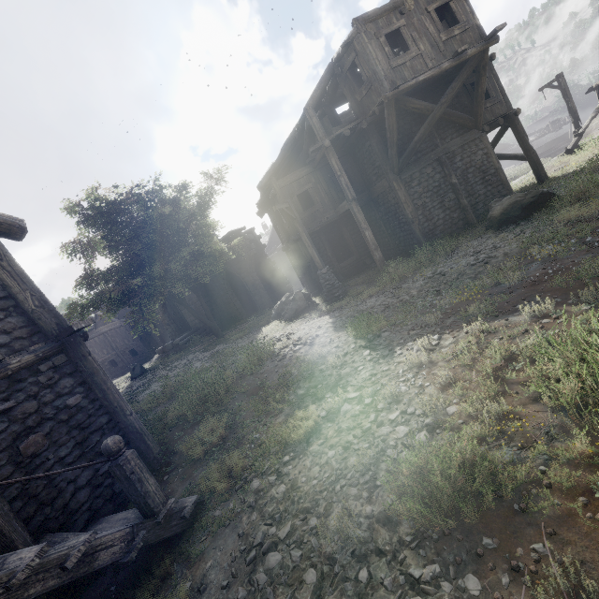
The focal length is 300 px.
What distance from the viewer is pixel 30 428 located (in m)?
5.28

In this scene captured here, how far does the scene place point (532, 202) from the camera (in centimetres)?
1095

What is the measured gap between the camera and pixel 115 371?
32875 millimetres

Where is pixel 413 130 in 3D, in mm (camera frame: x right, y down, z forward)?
(5307, -7884, 13977)

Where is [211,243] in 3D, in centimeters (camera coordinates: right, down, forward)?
(-514, -324, 1742)

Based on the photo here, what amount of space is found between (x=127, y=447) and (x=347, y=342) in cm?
587

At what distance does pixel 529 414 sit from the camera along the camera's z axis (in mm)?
3500

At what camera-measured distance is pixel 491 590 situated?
2279 millimetres

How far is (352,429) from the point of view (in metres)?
4.88

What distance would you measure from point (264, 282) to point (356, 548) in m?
24.6

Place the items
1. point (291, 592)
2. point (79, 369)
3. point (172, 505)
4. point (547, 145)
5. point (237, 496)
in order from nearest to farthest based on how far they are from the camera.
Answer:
point (291, 592)
point (172, 505)
point (237, 496)
point (79, 369)
point (547, 145)

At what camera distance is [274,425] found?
631 cm

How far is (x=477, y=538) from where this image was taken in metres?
2.63

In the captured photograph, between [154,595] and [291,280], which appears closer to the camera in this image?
[154,595]

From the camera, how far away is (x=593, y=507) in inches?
95.2

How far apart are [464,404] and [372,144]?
1314 cm

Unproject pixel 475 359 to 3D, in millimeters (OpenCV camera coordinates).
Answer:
(2904, 994, 4930)

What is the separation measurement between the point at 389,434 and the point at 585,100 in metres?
72.4

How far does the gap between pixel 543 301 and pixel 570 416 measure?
2970 millimetres

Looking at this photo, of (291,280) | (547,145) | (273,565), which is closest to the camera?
(273,565)

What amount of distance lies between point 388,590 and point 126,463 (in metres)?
3.71

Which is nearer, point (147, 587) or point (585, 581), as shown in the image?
point (585, 581)

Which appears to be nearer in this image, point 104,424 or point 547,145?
point 104,424
